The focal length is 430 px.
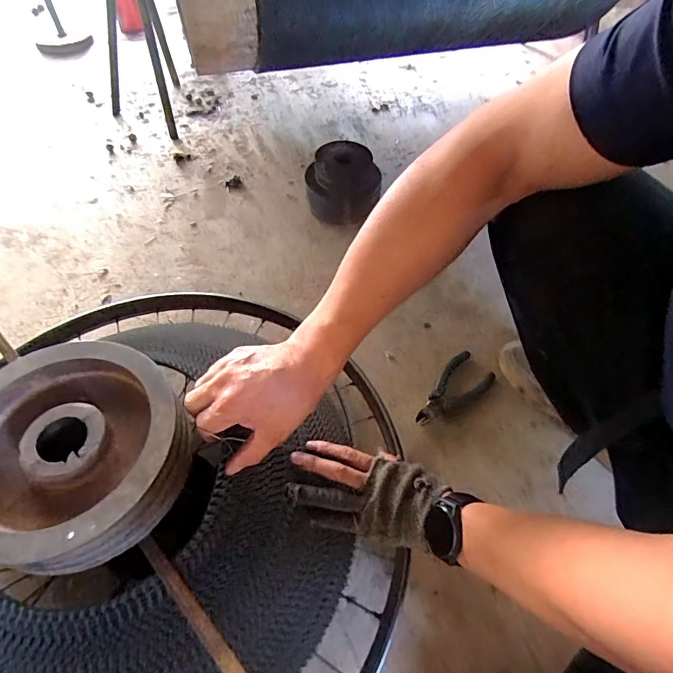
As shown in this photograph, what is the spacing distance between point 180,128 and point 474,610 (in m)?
1.193

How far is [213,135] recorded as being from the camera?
108.5cm

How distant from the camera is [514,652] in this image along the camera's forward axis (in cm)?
47.0

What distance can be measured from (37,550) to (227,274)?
0.568 meters

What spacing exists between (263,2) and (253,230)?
418 millimetres

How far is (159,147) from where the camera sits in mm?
1066

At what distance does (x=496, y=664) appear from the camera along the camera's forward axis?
0.467 metres

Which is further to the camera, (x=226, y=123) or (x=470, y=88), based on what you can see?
(x=470, y=88)

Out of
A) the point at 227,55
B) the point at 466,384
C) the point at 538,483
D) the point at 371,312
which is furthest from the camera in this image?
the point at 227,55

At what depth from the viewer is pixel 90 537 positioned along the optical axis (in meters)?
0.333

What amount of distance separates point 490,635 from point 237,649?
0.287 m

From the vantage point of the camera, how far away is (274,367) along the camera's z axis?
0.385m

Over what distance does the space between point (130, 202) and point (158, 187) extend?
71 mm

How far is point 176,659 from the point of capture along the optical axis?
376 millimetres

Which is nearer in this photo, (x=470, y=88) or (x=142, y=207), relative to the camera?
(x=142, y=207)

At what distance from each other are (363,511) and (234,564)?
135 millimetres

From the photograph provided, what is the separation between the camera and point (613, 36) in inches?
10.11

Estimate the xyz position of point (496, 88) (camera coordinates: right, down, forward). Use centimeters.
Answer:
(49.9, -77.7, 132.5)

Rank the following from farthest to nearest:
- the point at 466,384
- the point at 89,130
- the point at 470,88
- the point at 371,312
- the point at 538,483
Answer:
the point at 470,88, the point at 89,130, the point at 466,384, the point at 538,483, the point at 371,312

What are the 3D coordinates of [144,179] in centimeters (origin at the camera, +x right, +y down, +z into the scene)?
(-44.1, -36.0, 98.6)

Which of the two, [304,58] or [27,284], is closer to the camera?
[27,284]

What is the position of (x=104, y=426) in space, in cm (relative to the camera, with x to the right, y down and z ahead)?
(-21.1, 8.2, 39.3)

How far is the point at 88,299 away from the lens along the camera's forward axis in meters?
0.782
